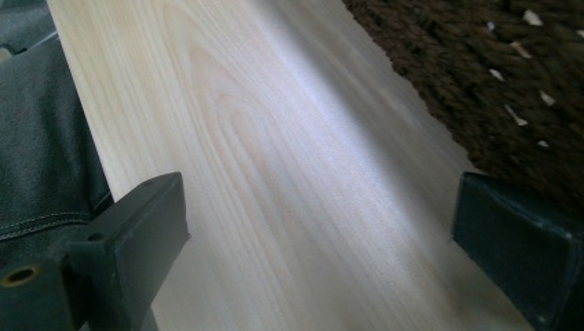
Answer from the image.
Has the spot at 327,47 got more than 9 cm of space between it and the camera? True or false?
True
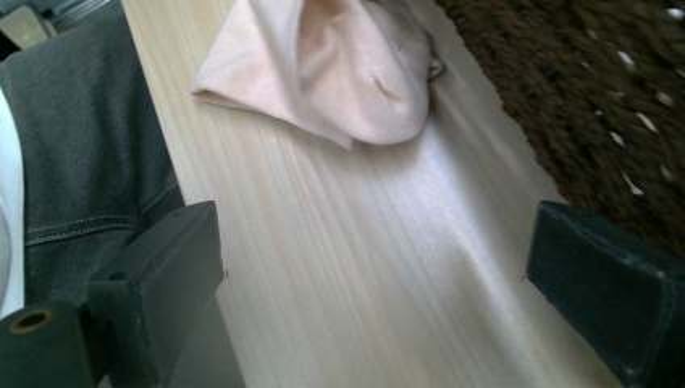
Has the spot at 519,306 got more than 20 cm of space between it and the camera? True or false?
False
